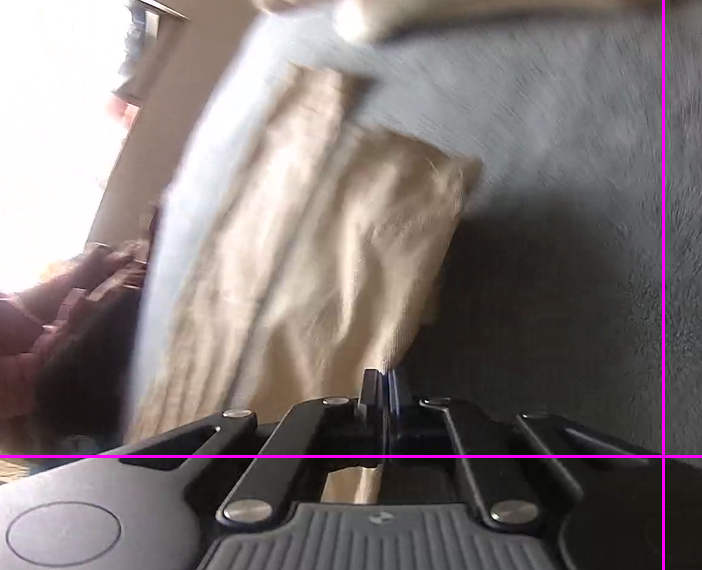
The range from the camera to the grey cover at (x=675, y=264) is 13.7 cm.
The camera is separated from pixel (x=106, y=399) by 77.2 cm.
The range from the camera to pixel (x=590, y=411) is 14.6 cm.
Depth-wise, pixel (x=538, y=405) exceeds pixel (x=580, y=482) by 10.4 cm.
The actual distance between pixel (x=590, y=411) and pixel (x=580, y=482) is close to 10.1 cm.
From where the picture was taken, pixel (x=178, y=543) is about 5.1 cm away.
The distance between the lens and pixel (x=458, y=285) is 22.4 cm.
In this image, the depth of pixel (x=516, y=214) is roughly 21.0 cm.
